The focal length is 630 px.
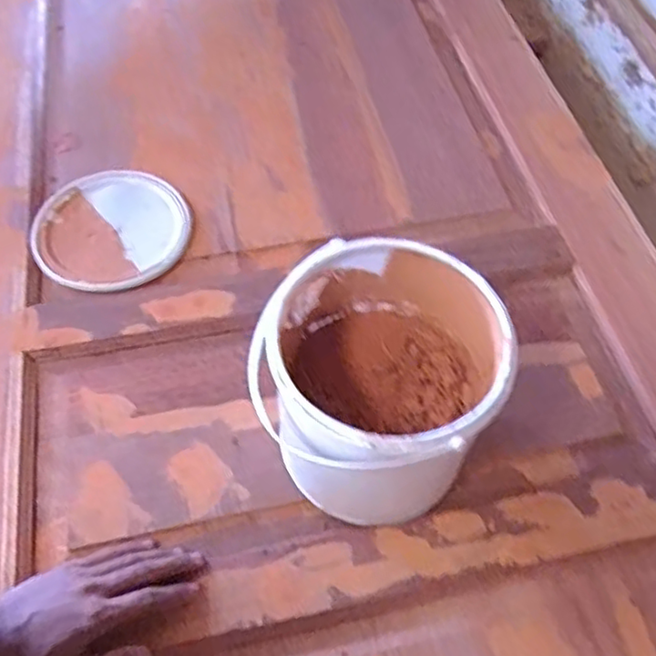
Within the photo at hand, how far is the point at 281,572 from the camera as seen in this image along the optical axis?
0.548m

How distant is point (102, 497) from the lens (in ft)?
1.935

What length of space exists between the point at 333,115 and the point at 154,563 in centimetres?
62.6

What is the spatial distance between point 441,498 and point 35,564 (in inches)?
14.49

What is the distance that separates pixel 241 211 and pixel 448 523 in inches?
17.42

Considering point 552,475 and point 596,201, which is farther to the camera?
point 596,201

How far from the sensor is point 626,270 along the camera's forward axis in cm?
74.9

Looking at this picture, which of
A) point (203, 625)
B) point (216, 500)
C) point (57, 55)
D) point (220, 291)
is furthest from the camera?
point (57, 55)

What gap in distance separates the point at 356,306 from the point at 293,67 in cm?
49.8

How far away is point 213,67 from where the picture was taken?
891mm

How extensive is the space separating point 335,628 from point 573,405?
322 millimetres

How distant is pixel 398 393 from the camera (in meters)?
0.549

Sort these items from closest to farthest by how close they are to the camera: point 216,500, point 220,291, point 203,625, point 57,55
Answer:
point 203,625, point 216,500, point 220,291, point 57,55

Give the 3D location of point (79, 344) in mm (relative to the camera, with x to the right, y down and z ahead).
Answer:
(-261, 18, 667)

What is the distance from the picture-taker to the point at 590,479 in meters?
0.605

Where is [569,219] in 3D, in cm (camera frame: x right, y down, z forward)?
(30.2, -13.6, 79.1)

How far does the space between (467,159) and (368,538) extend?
52.6 cm

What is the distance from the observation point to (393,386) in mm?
551

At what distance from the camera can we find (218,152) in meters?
0.820

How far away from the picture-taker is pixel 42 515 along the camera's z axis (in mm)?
578

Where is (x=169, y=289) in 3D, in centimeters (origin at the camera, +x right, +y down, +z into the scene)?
(-17.8, -4.3, 71.0)

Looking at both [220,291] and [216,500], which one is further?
[220,291]

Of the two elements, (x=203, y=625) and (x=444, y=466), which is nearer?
(x=203, y=625)
